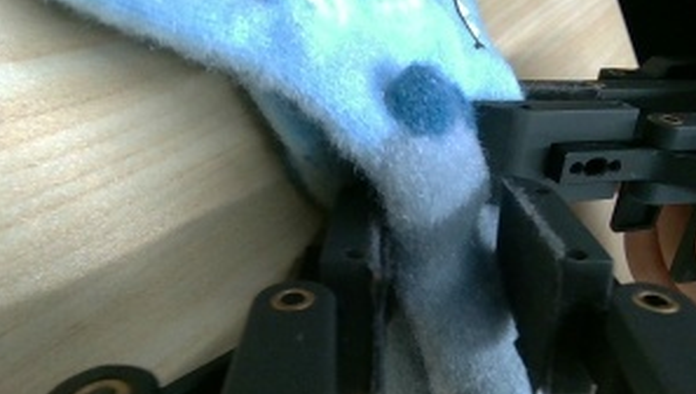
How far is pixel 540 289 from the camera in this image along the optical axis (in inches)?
2.72

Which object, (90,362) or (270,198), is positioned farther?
(270,198)

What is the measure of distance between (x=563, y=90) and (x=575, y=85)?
1.2 centimetres

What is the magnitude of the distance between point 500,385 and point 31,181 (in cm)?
7.4

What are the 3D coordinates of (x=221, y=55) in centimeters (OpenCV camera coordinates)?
(-2.0, -2.2, 8.1)

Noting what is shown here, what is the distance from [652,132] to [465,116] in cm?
5.1

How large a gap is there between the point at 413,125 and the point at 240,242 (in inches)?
1.43

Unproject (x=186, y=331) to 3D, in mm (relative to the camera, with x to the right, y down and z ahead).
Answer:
(-25, 21, 82)

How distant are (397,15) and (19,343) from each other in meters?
0.08

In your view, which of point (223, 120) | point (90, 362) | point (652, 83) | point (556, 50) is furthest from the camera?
point (556, 50)

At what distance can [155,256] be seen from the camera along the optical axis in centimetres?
8.1

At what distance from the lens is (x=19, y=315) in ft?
0.22

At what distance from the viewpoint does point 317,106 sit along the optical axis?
0.260 feet

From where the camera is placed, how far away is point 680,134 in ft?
0.35

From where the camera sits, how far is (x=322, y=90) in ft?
0.26

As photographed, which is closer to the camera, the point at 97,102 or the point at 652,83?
the point at 97,102

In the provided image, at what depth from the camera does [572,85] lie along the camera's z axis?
0.432ft

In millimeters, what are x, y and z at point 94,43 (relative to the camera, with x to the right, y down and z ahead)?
(-38, -23, 80)

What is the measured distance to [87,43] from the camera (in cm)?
7.9

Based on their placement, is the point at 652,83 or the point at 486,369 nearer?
the point at 486,369

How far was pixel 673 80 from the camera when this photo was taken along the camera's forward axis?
147 millimetres

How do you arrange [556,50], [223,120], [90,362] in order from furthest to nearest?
[556,50] > [223,120] > [90,362]

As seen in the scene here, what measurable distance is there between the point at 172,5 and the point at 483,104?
0.191 ft
